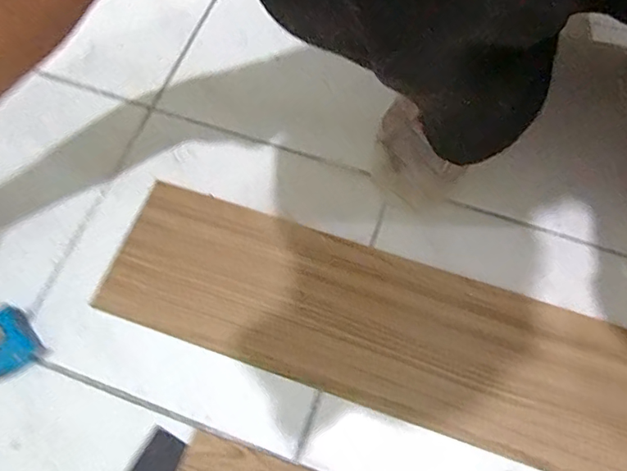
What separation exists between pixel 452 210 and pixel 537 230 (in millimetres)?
91

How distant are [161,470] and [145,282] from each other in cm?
17.6

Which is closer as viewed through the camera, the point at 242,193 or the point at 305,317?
the point at 305,317

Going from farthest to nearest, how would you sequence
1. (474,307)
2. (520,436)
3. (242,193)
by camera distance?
(242,193) → (474,307) → (520,436)

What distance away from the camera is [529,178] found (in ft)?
1.700

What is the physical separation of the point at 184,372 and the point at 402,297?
226 millimetres

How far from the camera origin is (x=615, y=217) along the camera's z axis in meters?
0.489

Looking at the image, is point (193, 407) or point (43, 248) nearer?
point (193, 407)

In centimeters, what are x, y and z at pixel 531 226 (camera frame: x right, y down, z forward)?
(23.5, -0.9, 50.8)

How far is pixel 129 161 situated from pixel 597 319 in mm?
539

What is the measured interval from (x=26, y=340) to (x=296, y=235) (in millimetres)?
279

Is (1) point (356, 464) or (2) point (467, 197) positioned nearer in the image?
(1) point (356, 464)

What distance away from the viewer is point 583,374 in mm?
447

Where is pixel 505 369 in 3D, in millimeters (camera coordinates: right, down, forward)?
(184, 129, 453)

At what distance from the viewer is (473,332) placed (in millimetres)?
471

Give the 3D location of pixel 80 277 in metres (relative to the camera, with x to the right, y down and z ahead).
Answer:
(-0.241, 0.044, 0.509)

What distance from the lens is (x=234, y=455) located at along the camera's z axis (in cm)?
43.8

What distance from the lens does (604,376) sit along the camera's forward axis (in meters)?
0.447

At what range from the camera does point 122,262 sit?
50.5 centimetres

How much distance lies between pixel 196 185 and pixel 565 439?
446 millimetres

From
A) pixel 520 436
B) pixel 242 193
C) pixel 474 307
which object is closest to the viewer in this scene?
pixel 520 436

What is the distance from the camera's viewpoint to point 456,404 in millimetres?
445

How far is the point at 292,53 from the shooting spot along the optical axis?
59.2 cm
